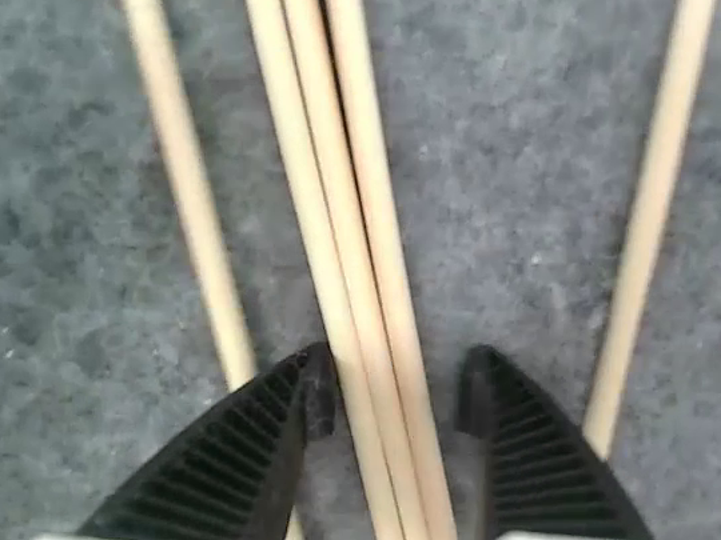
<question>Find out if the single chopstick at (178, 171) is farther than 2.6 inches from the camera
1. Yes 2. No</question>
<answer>1. Yes</answer>
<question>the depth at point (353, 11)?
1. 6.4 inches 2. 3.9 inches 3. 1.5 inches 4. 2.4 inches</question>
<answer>2. 3.9 inches</answer>
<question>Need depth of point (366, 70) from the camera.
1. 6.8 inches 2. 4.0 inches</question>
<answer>2. 4.0 inches</answer>
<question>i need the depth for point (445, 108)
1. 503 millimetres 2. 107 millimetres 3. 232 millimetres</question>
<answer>2. 107 millimetres</answer>
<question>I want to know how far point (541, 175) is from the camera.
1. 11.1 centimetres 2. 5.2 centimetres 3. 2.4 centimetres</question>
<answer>1. 11.1 centimetres</answer>
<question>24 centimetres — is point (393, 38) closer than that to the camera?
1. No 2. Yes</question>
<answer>2. Yes</answer>
